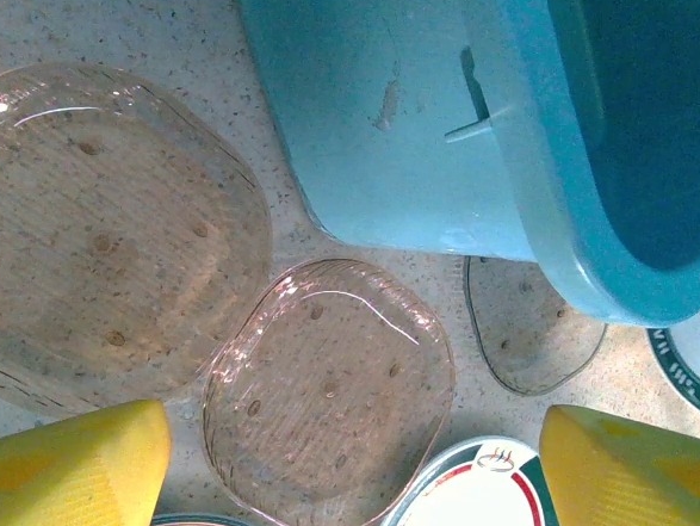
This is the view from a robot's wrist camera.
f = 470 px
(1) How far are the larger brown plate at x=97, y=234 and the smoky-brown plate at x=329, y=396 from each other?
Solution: 15.2 cm
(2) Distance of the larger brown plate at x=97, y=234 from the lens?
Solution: 21.6 cm
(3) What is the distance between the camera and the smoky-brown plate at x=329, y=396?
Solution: 27.3 cm
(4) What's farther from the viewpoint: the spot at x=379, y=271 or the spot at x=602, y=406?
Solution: the spot at x=602, y=406
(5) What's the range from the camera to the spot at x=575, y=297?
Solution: 10.9 cm
